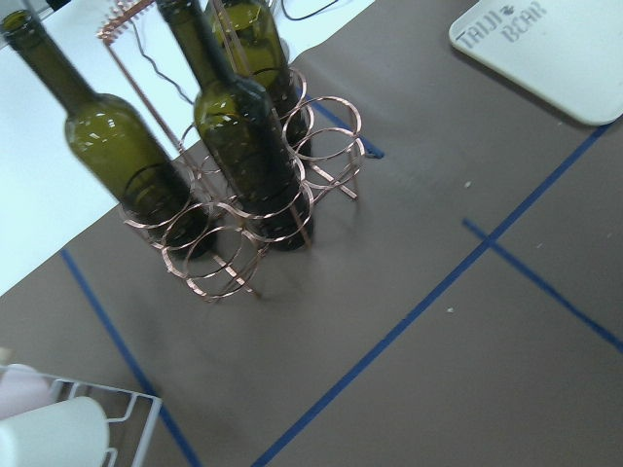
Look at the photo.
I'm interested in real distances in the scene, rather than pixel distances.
The spot at pixel [37, 377] lies at a distance from the spot at pixel [572, 175] of about 63.2 cm.
In camera coordinates, the spot at pixel [42, 426] has a depth of 37.7 cm.
The distance between the lens and the spot at pixel [37, 377] is 43.9 cm.
The spot at pixel [572, 175] lies at roughly 55.0 cm from the camera.
The straight-line distance between the spot at pixel [366, 121] and the spot at pixel [498, 148] is 17.9 cm.
